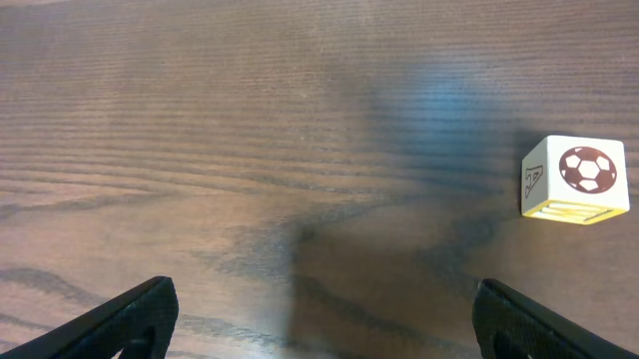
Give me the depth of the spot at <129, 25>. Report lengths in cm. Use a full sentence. The distance from the camera to the spot at <129, 25> is 26.1 centimetres.
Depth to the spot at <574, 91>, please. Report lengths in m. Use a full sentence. Measured from the camera, the spot at <574, 91> is 0.177 metres away.
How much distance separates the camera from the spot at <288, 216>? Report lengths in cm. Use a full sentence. The camera is separated from the spot at <288, 216> by 18.2 centimetres.
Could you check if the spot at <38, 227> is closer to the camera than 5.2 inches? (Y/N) N
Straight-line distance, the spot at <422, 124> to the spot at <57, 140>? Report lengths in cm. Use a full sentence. The spot at <422, 124> and the spot at <57, 140> sit about 25.4 centimetres from each other.
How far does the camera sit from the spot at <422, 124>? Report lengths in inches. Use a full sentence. The spot at <422, 124> sits 7.4 inches from the camera.
